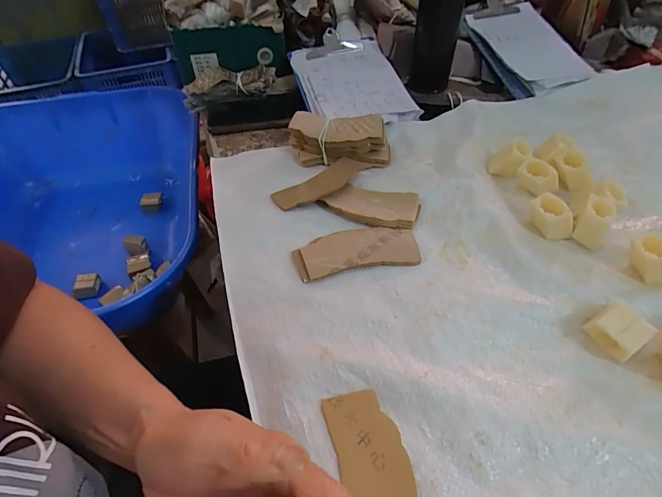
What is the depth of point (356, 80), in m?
0.54
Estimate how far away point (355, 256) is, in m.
0.36
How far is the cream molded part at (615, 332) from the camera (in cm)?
29.4
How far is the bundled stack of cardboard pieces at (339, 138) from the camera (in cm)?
46.0
